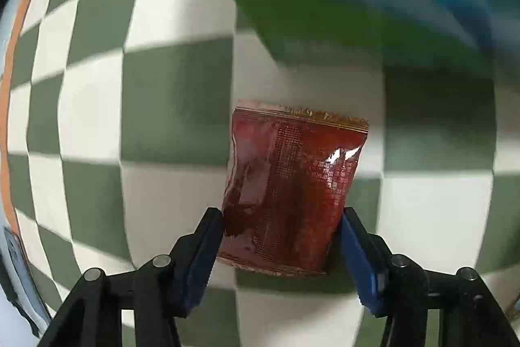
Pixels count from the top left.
Give me the range from the camera to the green-and-white checkered cloth. (in centimeters) Answer: Close to 14.4 centimetres.
what's the real distance the green-and-white checkered cloth seen at (86, 98) to the dark red snack packet seen at (293, 191)
(in centimeters) Answer: Around 16.8 centimetres, point to point.
Measure the width of the dark red snack packet from the image. (in centimeters) Answer: Looks like 5.3 centimetres.
